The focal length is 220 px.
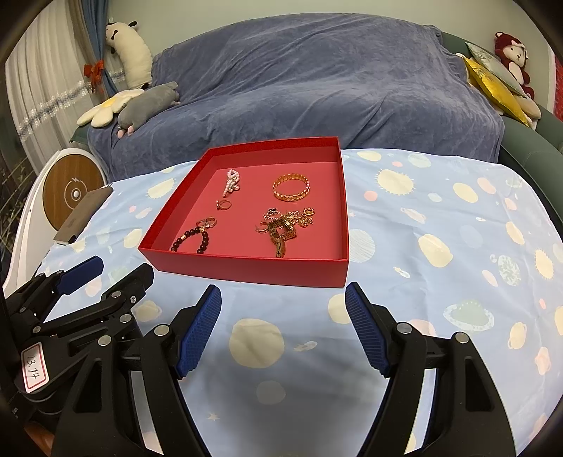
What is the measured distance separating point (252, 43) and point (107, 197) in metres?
1.119

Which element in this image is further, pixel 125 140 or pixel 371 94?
pixel 125 140

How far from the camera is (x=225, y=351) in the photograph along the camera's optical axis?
177mm

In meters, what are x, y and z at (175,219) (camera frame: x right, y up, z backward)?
(-0.159, 0.013, -0.297)

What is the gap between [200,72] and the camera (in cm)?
108.2

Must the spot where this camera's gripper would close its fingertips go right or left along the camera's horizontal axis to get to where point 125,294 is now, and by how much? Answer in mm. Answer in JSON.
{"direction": "left", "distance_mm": 97}

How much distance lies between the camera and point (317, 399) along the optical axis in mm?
137

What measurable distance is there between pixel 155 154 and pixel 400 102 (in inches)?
44.11

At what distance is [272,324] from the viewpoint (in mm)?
193

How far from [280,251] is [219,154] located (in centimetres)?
24.9

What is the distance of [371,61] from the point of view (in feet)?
2.743

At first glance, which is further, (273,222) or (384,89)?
(384,89)

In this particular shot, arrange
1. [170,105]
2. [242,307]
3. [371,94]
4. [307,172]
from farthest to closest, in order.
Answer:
[170,105] → [371,94] → [307,172] → [242,307]

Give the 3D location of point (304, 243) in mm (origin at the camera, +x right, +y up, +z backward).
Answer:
(26, -18, -253)

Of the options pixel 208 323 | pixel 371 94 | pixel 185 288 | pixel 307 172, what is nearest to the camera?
pixel 208 323

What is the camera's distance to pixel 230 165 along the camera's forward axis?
39.8cm

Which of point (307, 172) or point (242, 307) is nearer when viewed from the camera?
point (242, 307)

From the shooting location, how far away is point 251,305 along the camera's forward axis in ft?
0.688

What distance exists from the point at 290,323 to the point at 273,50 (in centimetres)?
126.8

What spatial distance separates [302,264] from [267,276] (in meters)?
0.044

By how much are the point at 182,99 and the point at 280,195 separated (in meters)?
1.313

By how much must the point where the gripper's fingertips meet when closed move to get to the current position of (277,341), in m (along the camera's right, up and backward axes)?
(-0.006, -0.068, -0.051)

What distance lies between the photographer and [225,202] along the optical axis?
0.333 meters

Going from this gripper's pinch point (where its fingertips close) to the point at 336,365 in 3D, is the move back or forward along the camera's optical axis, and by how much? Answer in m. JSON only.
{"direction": "forward", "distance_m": 0.026}

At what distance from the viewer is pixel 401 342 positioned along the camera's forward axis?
0.066 meters

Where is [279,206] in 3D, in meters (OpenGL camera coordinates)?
(-0.004, 0.032, -0.306)

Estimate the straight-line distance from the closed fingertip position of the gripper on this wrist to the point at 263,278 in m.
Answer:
0.088
